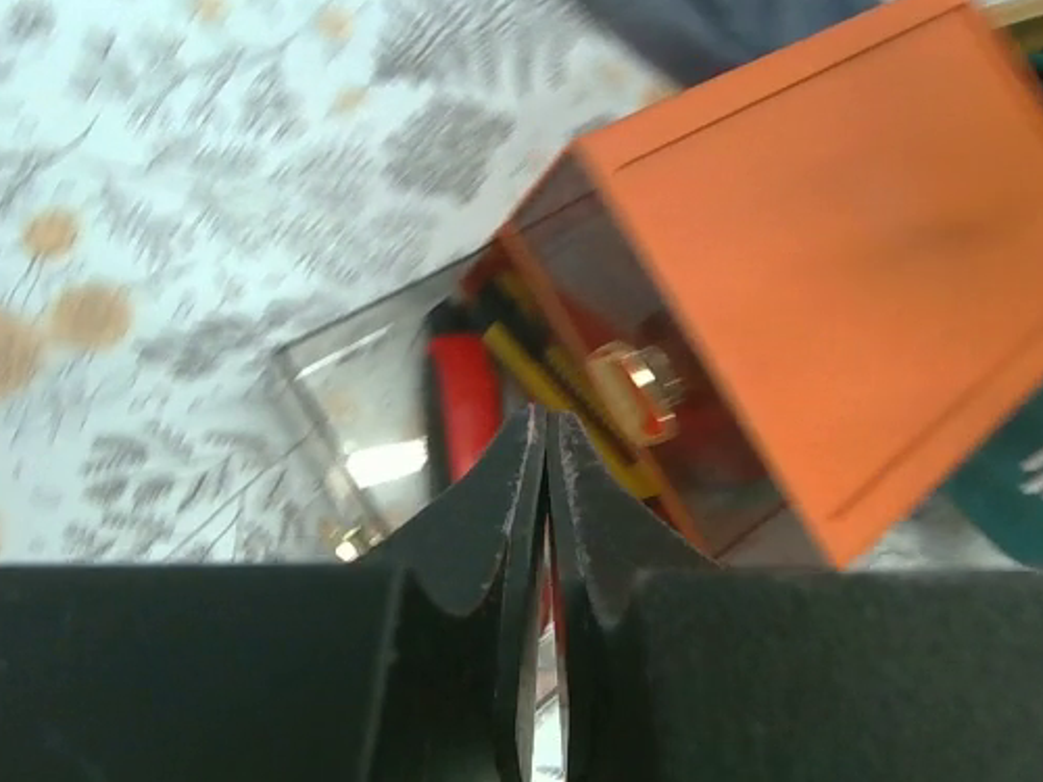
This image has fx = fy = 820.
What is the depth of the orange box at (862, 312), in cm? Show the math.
Real size ≈ 16.1 cm
Opposite edges: (715, 79), (958, 463)
Size in pixels = √((958 − 715)² + (463 − 79)²) = 454 px
Distance from the camera = focal length × real size / size in pixels = 820 × 16.1 / 454 = 29.1 cm
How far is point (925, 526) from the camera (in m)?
0.460
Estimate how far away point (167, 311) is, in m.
0.342
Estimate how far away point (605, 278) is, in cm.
28.6
